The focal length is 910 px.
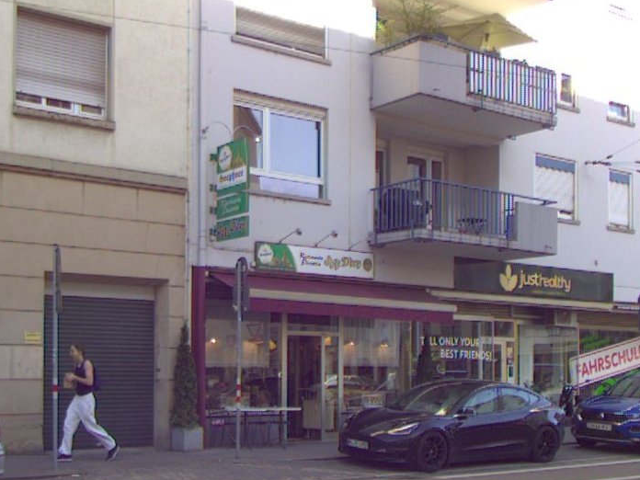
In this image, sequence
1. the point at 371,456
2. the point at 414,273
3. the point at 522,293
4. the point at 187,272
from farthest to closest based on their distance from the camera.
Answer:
the point at 522,293 → the point at 414,273 → the point at 187,272 → the point at 371,456

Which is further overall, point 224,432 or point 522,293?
point 522,293

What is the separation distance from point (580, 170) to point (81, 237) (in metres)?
14.2

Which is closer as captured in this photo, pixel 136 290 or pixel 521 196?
pixel 136 290

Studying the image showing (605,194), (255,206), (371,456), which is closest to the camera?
(371,456)

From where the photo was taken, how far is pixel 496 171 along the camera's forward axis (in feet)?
73.4

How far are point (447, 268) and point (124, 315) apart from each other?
810cm

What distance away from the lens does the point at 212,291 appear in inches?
685

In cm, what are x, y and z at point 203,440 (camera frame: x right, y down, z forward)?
(-217, 356, 1646)

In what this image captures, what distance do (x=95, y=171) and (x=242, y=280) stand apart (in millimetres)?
3235

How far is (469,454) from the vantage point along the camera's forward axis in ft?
52.6

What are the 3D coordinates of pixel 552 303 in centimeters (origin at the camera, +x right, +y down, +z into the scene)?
(596, 165, 2423)

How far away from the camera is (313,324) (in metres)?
22.8

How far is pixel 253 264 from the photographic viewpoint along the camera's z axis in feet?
57.6

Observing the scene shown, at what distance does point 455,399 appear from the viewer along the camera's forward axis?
15.4 metres

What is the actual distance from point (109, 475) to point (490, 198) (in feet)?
42.6

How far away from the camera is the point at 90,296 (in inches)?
617

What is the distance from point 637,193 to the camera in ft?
85.4

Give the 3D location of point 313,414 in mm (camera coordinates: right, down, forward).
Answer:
(-167, 3609, 19387)

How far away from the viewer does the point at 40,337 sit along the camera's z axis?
14.8 metres

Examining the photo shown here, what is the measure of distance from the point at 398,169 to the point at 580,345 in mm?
8573

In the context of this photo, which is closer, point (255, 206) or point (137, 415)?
point (137, 415)

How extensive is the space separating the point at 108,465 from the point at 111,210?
4.67m
